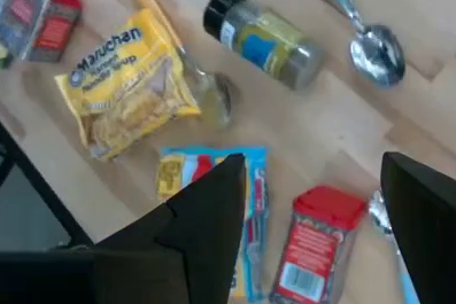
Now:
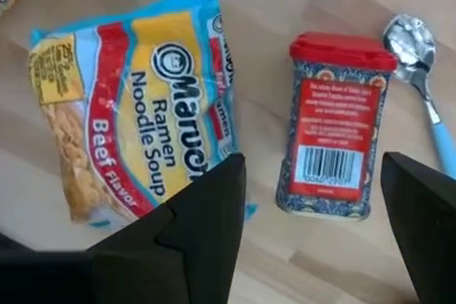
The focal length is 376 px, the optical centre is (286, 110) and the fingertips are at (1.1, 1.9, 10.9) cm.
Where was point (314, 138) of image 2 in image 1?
[296, 259]
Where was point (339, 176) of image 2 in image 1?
[307, 289]
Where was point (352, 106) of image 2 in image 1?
[321, 246]
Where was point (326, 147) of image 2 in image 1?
[302, 268]
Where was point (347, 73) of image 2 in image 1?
[320, 225]
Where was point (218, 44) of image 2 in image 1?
[260, 183]
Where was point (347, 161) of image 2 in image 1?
[314, 281]
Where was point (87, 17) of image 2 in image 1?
[195, 145]
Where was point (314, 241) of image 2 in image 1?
out of view
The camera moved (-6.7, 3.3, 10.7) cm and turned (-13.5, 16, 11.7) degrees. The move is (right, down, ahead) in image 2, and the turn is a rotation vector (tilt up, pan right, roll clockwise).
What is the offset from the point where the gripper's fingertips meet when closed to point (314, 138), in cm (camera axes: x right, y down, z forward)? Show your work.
In image 1: (296, 259)
Lens distortion: small
With the camera's turn undone = (296, 259) rotated by (13.5, -16, -11.7) degrees = (212, 171)
Disparity in x = 212 - 314 = -102 px
Pixels from centre = 212 - 286 = -74 px
Depth = (focal length * move right - pixels from centre * move ahead) / disparity = (376 * (-6.7) - (-74) * 10.7) / (-102) = (-2519.2 - (-791.8)) / (-102) = -1727.4 / (-102) = 16.9 cm
Right of the camera = (x - centre x) * depth / focal length = (314 - 286) * 16.9 / 376 = 1.3 cm
Down from the camera = (y - centre y) * depth / focal length = (138 - 110) * 16.9 / 376 = 1.3 cm
From the fingertips = (right, down, depth) - fingertips = (1.3, 1.3, 16.9) - (1.1, 1.9, 10.9) = (0.2, -0.6, 6.0) cm
Would closing now pinch that exact spot? no
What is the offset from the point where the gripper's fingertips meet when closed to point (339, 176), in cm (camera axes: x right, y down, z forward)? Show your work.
In image 1: (307, 289)
Lens distortion: small
With the camera's turn undone = (307, 289) rotated by (13.5, -16, -11.7) degrees = (229, 194)
Disparity in x = 229 - 339 = -110 px
Pixels from centre = 229 - 286 = -57 px
Depth = (focal length * move right - pixels from centre * move ahead) / disparity = (376 * (-6.7) - (-57) * 10.7) / (-110) = (-2519.2 - (-609.9)) / (-110) = -1909.3 / (-110) = 17.4 cm
Right of the camera = (x - centre x) * depth / focal length = (339 - 286) * 17.4 / 376 = 2.5 cm
Down from the camera = (y - centre y) * depth / focal length = (176 - 110) * 17.4 / 376 = 3.1 cm
From the fingertips = (right, down, depth) - fingertips = (2.5, 3.1, 17.4) - (1.1, 1.9, 10.9) = (1.4, 1.2, 6.5) cm
Would closing now pinch that exact spot? no
